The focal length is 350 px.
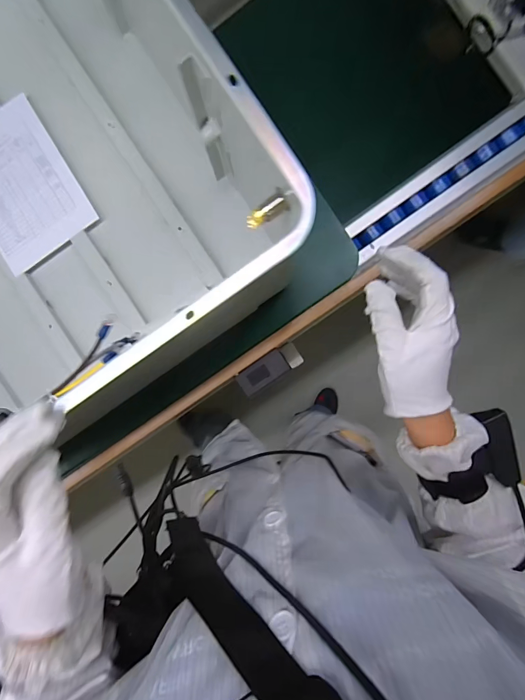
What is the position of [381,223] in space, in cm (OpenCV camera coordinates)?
(17.3, -18.2, 55.8)

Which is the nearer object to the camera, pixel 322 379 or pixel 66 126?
pixel 66 126

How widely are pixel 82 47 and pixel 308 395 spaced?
104.8 cm

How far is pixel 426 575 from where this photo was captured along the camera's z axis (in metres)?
0.24

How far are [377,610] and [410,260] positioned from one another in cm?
24.8

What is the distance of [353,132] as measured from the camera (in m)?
1.00

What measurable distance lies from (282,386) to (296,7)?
1.02m

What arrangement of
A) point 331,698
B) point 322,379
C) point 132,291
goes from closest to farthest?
1. point 331,698
2. point 132,291
3. point 322,379

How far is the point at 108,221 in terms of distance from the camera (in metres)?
0.51

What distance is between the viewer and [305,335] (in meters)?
1.25

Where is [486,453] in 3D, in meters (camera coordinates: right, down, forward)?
(0.211, 0.102, 0.341)

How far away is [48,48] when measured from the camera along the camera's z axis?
20.21 inches

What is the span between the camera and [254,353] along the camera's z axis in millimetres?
546

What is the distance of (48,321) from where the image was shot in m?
0.51

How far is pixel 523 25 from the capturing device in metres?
0.62

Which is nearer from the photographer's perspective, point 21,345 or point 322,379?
point 21,345

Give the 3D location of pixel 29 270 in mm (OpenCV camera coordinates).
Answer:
(-350, -113, 518)

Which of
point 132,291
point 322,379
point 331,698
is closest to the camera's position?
point 331,698

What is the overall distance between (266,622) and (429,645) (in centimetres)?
10.1

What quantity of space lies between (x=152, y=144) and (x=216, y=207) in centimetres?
12.0

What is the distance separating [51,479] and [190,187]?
444 mm

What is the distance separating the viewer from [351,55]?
0.93 m
